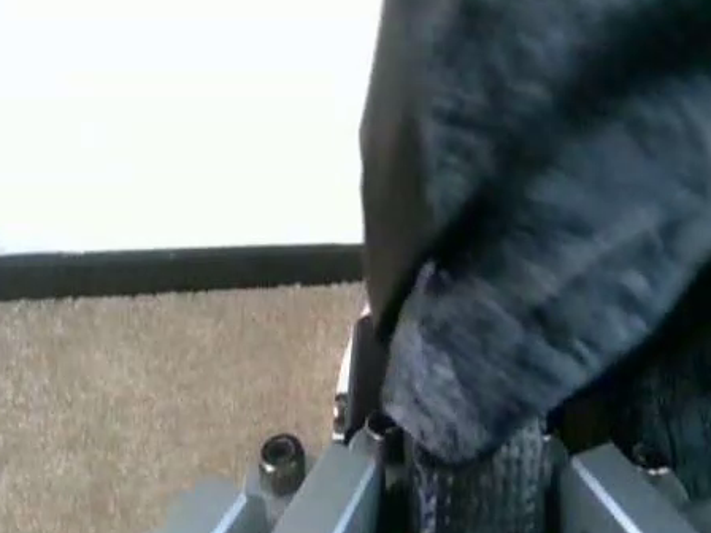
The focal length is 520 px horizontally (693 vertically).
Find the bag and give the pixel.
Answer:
[624,156]

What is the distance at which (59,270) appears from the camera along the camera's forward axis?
1.854ft

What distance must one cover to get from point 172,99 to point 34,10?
0.11 m

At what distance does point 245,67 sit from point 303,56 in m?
0.05

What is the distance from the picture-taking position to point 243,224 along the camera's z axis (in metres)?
0.60

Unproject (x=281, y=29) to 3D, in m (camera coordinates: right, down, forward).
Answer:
(-0.063, -0.154, 0.458)

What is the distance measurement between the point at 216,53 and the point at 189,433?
29.5 centimetres

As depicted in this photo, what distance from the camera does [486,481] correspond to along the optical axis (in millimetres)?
84

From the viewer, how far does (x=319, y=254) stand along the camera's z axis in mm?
665

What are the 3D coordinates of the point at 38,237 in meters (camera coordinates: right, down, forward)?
(-0.321, -0.021, 0.535)

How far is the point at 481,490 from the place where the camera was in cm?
8.4

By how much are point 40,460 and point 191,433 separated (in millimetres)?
139

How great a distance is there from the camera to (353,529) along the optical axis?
3.07 inches

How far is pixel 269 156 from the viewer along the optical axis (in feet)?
1.79

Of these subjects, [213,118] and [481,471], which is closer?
[481,471]

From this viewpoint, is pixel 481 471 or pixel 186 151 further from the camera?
pixel 186 151

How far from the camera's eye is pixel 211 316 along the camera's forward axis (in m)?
0.63

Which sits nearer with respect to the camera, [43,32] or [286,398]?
[43,32]
